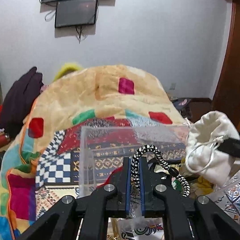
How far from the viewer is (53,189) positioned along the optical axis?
0.19 meters

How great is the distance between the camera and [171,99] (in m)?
1.40

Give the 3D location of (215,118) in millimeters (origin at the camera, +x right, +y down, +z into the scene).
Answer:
(115, -4, 136)

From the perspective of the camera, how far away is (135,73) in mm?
727

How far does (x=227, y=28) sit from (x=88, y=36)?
204.4 cm

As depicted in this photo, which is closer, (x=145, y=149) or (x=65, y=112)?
(x=145, y=149)

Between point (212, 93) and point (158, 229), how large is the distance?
2.44 metres

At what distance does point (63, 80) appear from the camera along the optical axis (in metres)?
0.66

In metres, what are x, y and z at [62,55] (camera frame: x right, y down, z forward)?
(-0.608, -0.662, 1.217)

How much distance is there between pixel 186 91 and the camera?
6.089ft

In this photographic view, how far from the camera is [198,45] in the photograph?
1.45 m

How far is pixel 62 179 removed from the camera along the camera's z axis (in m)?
0.21

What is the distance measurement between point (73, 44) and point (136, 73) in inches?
35.01

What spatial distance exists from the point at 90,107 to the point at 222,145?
1.698ft

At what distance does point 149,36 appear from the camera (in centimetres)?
130.3

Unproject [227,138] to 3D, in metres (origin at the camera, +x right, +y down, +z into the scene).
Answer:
(0.113, 0.018, 0.111)

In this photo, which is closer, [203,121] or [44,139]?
[203,121]

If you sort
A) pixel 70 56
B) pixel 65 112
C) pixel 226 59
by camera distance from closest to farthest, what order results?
1. pixel 65 112
2. pixel 70 56
3. pixel 226 59

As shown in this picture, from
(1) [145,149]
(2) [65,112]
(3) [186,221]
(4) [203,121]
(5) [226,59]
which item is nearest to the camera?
(3) [186,221]

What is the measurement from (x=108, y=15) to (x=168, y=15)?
0.69 m

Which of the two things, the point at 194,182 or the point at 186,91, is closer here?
the point at 194,182

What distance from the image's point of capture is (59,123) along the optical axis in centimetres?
52.1

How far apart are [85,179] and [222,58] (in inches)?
95.44
